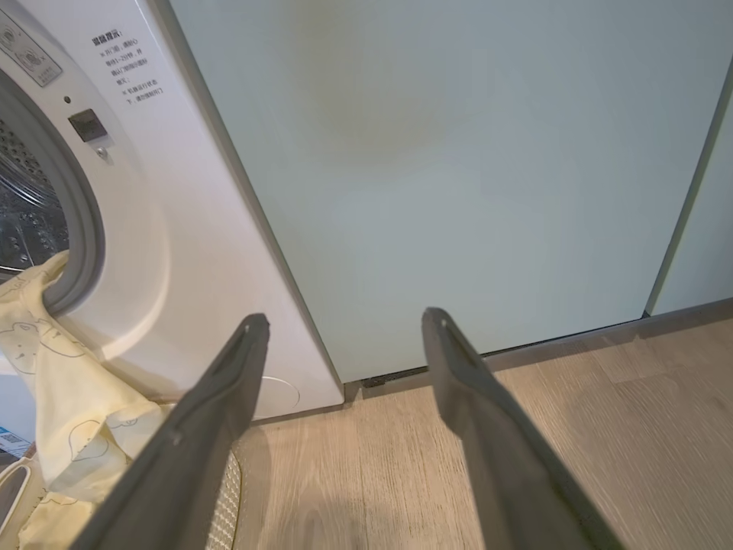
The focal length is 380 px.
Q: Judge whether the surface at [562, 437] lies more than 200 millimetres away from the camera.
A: yes
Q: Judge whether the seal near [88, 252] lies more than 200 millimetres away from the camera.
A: yes
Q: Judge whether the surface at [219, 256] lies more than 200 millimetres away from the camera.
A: yes
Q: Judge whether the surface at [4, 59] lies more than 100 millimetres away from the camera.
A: yes
